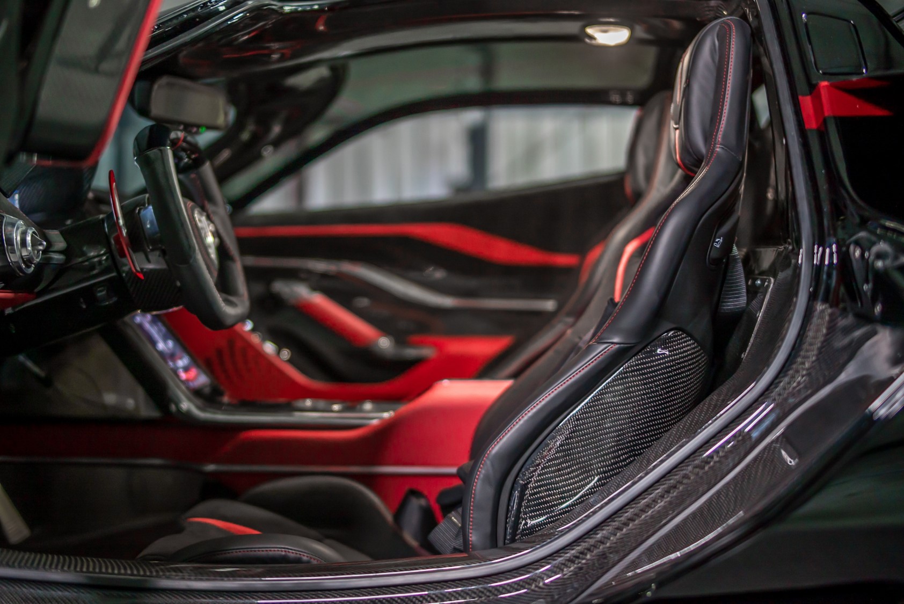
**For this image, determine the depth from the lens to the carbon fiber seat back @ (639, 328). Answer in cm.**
115.1

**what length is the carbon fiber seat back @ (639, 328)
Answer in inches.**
31.5

